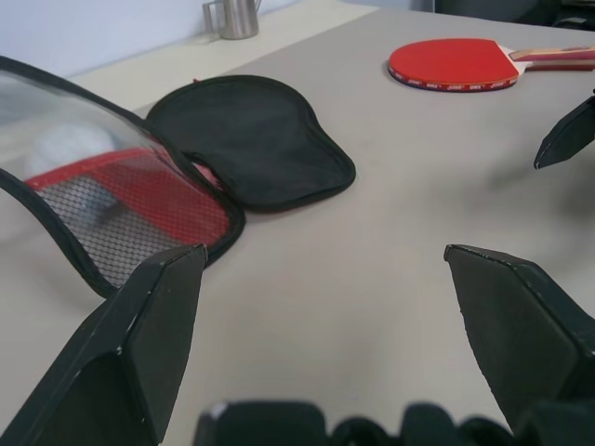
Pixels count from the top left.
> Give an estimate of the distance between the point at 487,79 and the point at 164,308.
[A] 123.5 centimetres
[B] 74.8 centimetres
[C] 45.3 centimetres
[C] 45.3 centimetres
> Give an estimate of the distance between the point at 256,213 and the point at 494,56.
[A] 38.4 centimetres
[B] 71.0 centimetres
[A] 38.4 centimetres
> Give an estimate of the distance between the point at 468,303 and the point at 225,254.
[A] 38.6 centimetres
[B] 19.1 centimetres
[B] 19.1 centimetres
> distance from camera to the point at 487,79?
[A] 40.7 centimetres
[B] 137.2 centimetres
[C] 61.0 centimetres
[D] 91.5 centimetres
[A] 40.7 centimetres
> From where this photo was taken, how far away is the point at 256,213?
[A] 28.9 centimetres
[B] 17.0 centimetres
[A] 28.9 centimetres
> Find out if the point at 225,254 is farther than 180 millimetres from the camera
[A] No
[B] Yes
[B] Yes
